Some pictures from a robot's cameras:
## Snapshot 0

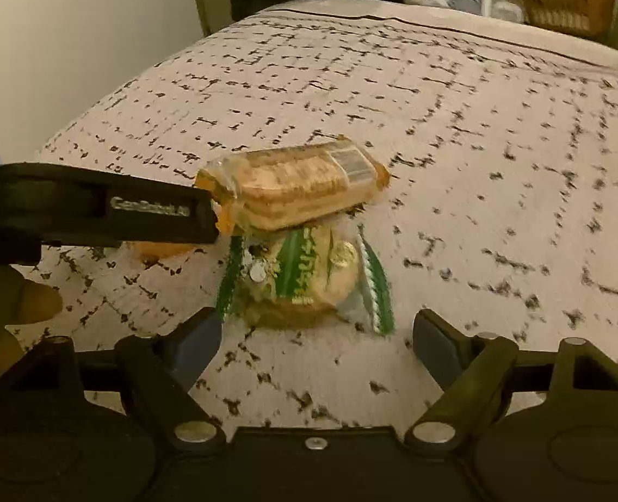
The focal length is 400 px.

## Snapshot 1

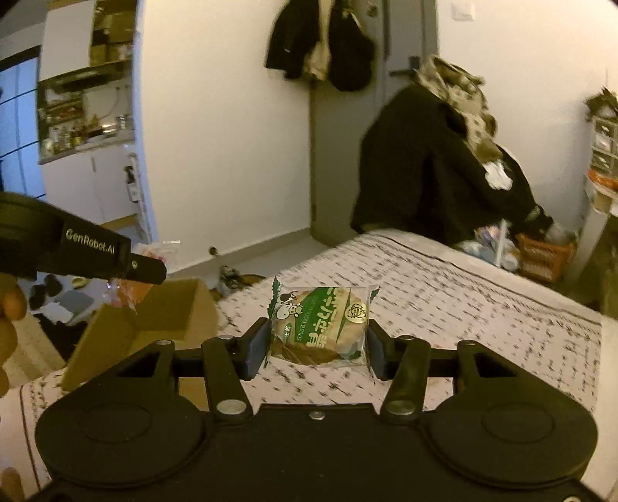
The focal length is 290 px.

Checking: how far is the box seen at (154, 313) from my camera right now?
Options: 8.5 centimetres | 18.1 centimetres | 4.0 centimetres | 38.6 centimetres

38.6 centimetres

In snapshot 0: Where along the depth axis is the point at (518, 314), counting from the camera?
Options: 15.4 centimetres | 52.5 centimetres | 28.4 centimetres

15.4 centimetres

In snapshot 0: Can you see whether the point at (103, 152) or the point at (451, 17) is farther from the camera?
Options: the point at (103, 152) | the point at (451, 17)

the point at (451, 17)

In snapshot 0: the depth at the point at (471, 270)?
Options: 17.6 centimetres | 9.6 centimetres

17.6 centimetres

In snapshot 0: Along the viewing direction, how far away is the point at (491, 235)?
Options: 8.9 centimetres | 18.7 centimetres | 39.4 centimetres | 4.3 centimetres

18.7 centimetres

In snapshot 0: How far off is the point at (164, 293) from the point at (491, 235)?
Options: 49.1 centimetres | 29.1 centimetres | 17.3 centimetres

17.3 centimetres

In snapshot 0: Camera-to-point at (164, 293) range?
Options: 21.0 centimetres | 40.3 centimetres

21.0 centimetres

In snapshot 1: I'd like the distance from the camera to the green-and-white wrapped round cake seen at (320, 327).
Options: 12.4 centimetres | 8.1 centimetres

12.4 centimetres

